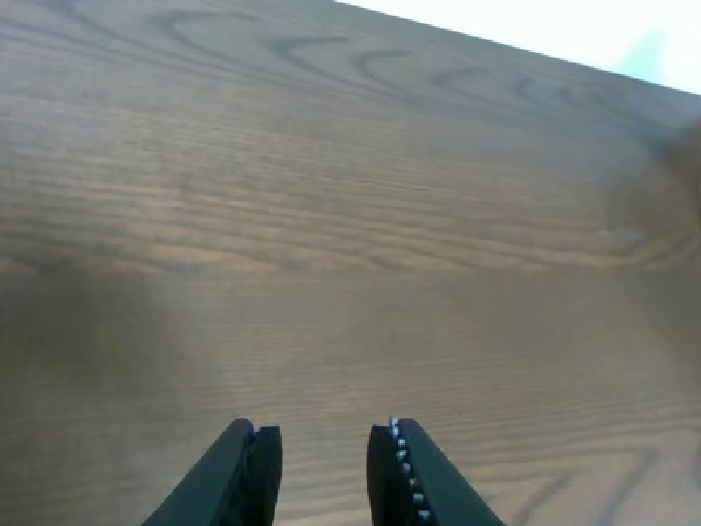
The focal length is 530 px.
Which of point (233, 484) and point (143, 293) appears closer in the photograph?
point (233, 484)

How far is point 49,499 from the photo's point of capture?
263 millimetres

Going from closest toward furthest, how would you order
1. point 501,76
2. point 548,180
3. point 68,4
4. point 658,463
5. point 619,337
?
1. point 68,4
2. point 658,463
3. point 619,337
4. point 548,180
5. point 501,76

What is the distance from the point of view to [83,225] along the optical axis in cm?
34.3

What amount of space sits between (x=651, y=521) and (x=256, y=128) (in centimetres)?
45.9

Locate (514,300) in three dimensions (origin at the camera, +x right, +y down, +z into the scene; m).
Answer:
(0.149, 0.034, 0.489)

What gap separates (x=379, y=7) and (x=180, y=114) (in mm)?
327

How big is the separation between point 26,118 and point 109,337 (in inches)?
6.98

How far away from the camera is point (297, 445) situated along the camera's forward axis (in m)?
0.335

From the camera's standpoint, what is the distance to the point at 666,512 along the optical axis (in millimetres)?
442

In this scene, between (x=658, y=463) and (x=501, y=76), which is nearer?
(x=658, y=463)

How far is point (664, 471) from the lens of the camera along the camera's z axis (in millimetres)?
464

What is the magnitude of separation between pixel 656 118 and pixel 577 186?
1.048ft

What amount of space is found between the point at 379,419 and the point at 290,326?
0.297 feet

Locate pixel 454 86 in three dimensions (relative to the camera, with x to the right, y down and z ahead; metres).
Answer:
(0.121, -0.208, 0.625)

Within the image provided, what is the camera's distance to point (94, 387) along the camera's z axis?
0.298 m

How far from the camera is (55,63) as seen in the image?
397 mm

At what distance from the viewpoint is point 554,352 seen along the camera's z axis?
1.570 feet

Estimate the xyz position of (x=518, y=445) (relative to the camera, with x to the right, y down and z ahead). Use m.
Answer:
(0.129, 0.141, 0.411)

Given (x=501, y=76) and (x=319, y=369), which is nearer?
(x=319, y=369)

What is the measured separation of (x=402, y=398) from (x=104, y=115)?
31.1 cm

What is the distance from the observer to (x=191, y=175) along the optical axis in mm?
401

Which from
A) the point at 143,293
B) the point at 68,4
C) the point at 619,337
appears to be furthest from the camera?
the point at 619,337
